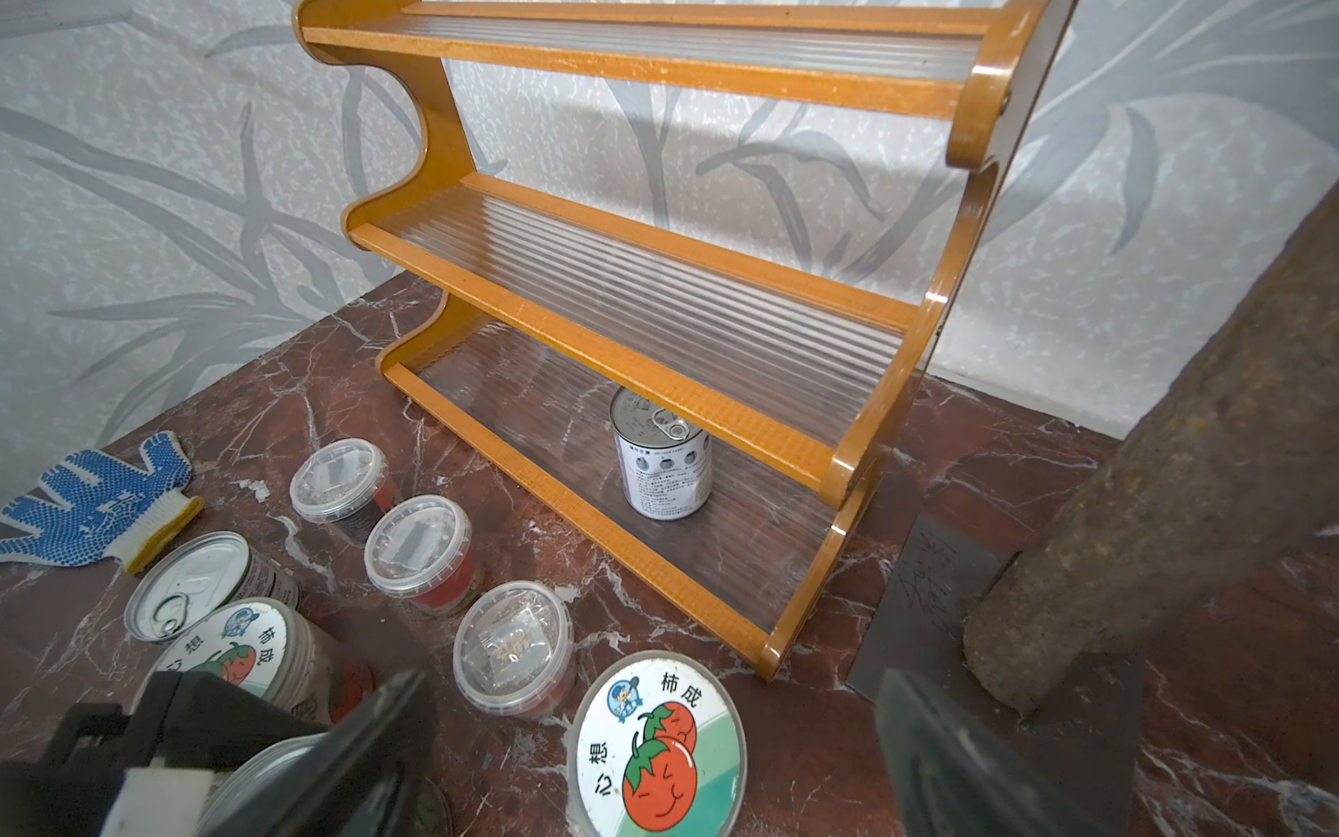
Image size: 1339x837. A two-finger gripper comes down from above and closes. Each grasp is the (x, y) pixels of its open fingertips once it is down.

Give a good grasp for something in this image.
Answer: [[468, 725], [580, 605]]

